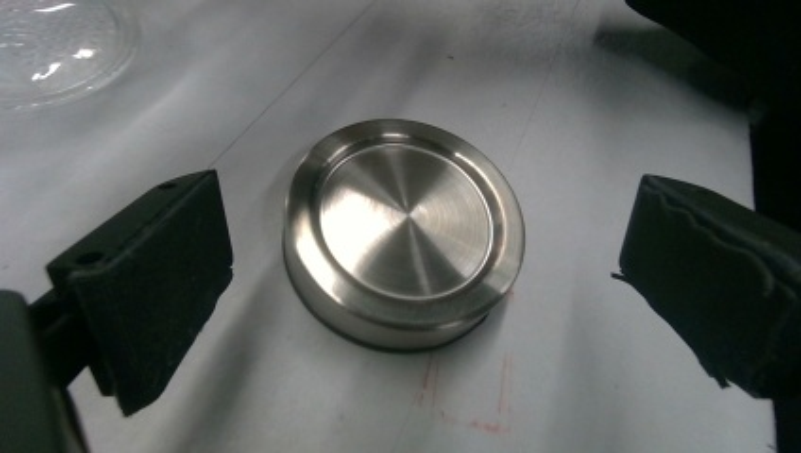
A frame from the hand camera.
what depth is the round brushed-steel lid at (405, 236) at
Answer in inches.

4.6

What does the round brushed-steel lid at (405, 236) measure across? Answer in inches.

2.8

